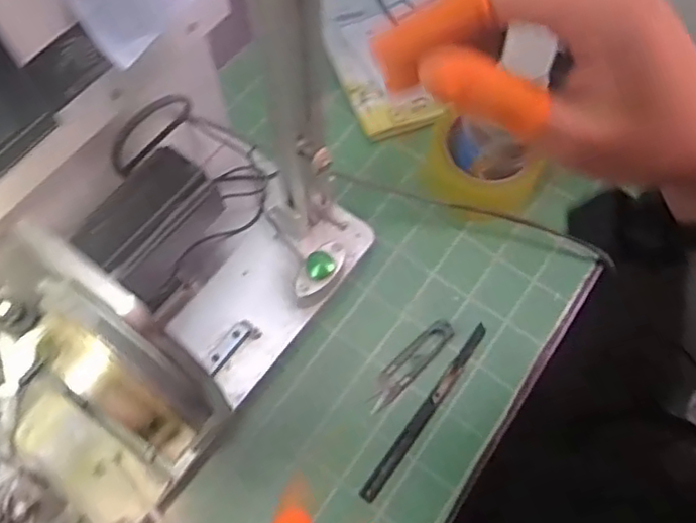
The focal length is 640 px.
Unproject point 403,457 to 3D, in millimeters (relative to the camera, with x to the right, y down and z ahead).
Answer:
(45, 157, 513)

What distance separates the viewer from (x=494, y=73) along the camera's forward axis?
23.9cm

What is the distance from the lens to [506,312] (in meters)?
0.57

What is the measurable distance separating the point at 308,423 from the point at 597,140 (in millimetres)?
363

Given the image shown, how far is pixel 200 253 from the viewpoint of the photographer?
1.811ft

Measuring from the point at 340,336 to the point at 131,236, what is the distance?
7.76 inches

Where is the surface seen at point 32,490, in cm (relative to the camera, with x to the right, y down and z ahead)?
(-18.8, 13.6, 38.3)

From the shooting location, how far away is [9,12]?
30.9cm

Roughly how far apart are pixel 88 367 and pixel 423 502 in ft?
0.93

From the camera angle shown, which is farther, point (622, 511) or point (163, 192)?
point (622, 511)

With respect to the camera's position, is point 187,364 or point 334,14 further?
point 334,14

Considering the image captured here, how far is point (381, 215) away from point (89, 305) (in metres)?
0.30

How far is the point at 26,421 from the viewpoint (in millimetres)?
501

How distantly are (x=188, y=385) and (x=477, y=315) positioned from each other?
0.931 ft

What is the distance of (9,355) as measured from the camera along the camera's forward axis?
36.6 cm

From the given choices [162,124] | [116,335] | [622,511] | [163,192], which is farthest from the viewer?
[622,511]

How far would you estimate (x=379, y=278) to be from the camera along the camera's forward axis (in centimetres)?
57.2

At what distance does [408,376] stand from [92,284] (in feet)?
0.93

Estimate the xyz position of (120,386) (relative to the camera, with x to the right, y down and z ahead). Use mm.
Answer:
(-123, 67, 348)

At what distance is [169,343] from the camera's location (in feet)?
1.18

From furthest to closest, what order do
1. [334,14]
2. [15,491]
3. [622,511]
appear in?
[334,14]
[622,511]
[15,491]

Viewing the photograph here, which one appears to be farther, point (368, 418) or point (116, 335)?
point (368, 418)

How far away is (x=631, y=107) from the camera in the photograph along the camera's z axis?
243 mm
